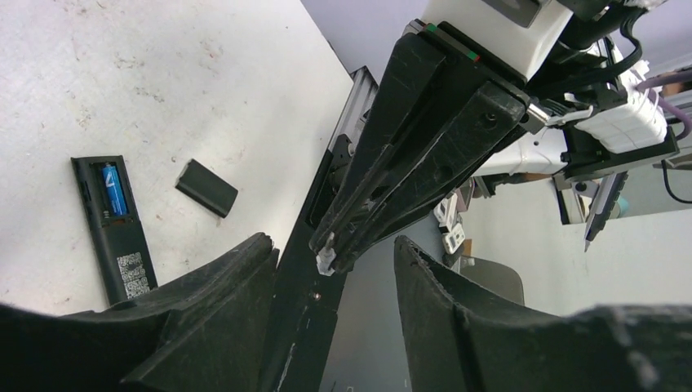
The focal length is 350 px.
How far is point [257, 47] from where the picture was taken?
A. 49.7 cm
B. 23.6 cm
A
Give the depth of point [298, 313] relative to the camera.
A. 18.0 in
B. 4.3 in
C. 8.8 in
A
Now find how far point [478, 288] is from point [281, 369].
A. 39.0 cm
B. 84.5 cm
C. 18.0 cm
A
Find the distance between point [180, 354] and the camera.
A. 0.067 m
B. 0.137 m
A
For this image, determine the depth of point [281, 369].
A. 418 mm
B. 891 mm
A
